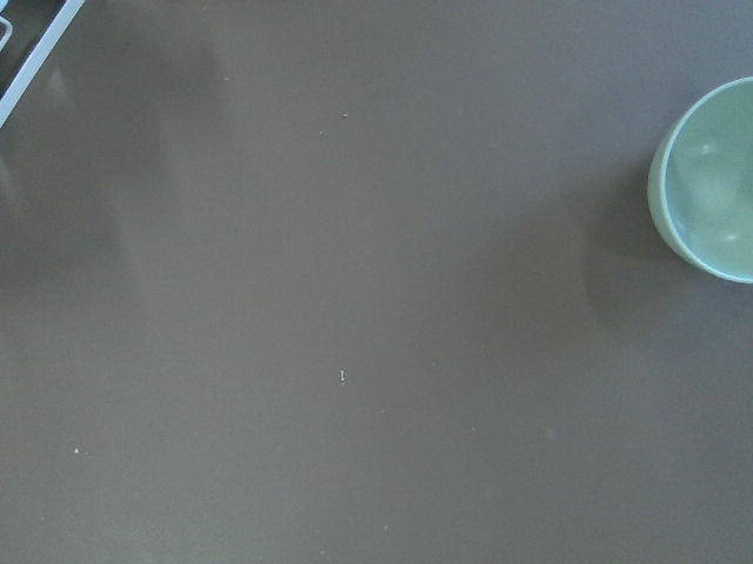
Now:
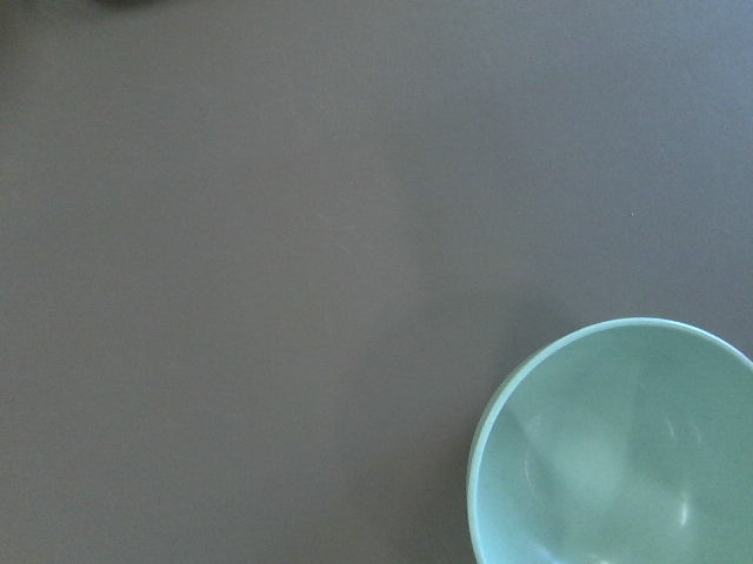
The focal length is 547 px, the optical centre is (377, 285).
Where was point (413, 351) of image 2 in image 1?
[611, 109]
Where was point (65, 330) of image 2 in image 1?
[403, 81]
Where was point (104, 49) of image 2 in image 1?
out of view
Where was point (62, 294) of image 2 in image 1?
[403, 58]
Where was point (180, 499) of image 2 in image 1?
[467, 187]
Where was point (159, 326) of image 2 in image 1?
[459, 82]
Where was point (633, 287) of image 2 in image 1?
out of view
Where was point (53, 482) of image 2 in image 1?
[394, 171]
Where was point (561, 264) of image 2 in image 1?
[709, 61]
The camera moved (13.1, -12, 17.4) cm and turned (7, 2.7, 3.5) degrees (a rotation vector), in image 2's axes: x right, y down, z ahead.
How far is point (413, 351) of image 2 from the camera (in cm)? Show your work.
Match in image 1: (611, 109)
Lens distortion: small
With the camera's turn undone = (611, 109) rotated by (-7, -2.7, -3.5) degrees = (566, 170)
Parallax in y = 170 - 351 = -181 px
Pixels from centre = 170 - 285 = -115 px
Depth = (focal length × move down - pixels from centre × move ahead) / parallax = (547 × (-12) - (-115) × 17.4) / (-181) = (-6564 - (-2001)) / (-181) = -4563 / (-181) = 25.2 cm
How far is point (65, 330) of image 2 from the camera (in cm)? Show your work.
Match in image 1: (403, 81)
Lens distortion: small
With the camera's turn undone = (403, 81) rotated by (-7, -2.7, -3.5) degrees = (367, 154)
Parallax in x = 367 - 65 = 302 px
Pixels from centre = 367 - 377 = -10 px
Depth = (focal length × move right - pixels from centre × move ahead) / parallax = (547 × 13.1 - (-10) × 17.4) / 302 = (7165.7 - (-174)) / 302 = 7339.7 / 302 = 24.3 cm
